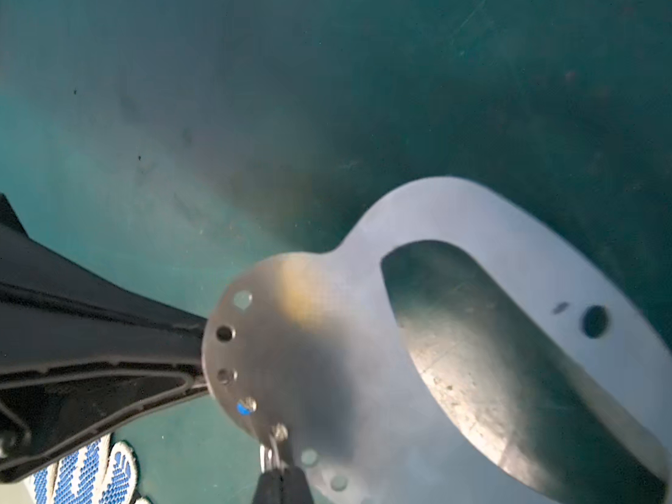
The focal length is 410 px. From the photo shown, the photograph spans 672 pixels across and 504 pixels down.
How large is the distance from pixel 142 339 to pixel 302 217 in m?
0.10

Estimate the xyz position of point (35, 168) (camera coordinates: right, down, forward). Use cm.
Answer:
(-26.0, -6.8, 32.0)

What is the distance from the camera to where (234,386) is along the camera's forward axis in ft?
0.33

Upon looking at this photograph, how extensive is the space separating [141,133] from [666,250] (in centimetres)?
25.1

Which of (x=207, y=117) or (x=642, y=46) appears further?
(x=207, y=117)

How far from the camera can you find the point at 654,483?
0.442 feet

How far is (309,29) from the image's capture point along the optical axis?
180 millimetres

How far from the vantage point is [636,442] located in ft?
0.45

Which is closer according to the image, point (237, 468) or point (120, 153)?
point (237, 468)

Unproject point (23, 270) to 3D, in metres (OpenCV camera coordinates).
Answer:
(-0.072, 0.004, 0.084)

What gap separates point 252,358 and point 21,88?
1.232ft

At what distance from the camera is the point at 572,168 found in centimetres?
13.9

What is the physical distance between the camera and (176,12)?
22.1 cm

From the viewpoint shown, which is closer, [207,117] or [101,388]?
[101,388]

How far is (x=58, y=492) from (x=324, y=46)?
1.249ft

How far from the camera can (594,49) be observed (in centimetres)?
13.4

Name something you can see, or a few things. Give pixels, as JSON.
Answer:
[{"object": "wire ring", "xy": [267, 457]}]

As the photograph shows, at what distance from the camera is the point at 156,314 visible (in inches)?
3.84
